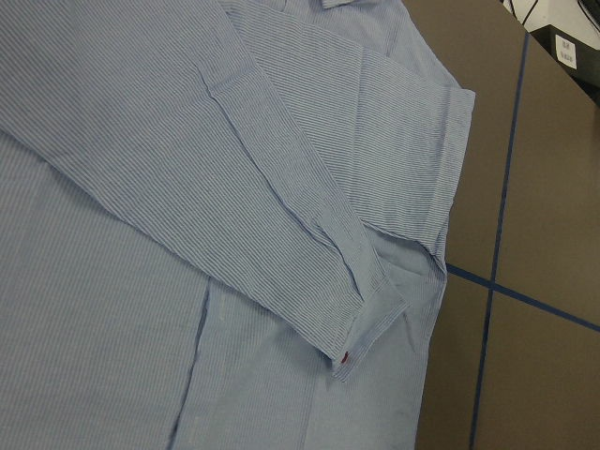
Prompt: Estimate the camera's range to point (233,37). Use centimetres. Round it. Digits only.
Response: 37

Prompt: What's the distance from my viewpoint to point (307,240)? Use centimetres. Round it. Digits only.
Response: 40

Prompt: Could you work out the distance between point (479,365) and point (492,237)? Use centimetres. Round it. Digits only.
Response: 17

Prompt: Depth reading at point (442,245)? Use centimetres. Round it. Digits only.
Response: 51

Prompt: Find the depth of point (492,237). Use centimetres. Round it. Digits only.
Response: 59

